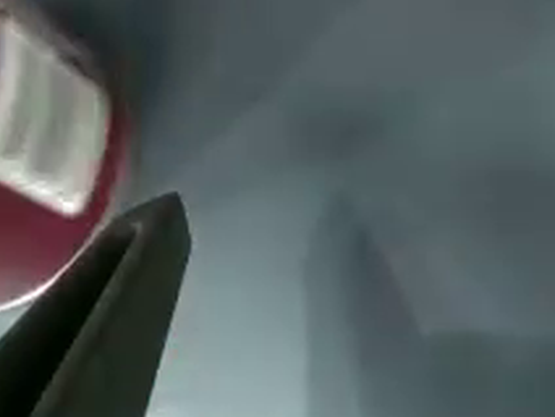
- Find the distance between the surface at <236, 203> and the surface at <270, 239>. In centimeters, please. Return JSON.
- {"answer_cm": 1}
- Judging from the image, how far is the surface at <61, 195> from the surface at <265, 45>, in centimeters? Return JSON.
- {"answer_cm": 5}
- Give an estimate of the distance between the surface at <477, 352> and the surface at <469, 43>. In centimeters, please. Return JSON.
- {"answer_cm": 7}
- distance from camera to the surface at <236, 203>, in centimeters? Return JSON.
- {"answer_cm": 19}
- What distance separates the surface at <477, 352> from the camera, in centimeters? Return JSON.
- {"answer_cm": 17}
- What depth does the camera see the surface at <270, 239> at, in centimeters? Return JSON.
- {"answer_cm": 18}
- I'd like the distance from the camera to the surface at <469, 43>. In centimeters, please. Return JSON.
- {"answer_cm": 19}
- At what distance from the camera does the surface at <64, 211> appear, in centimeters? Return JSON.
- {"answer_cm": 18}
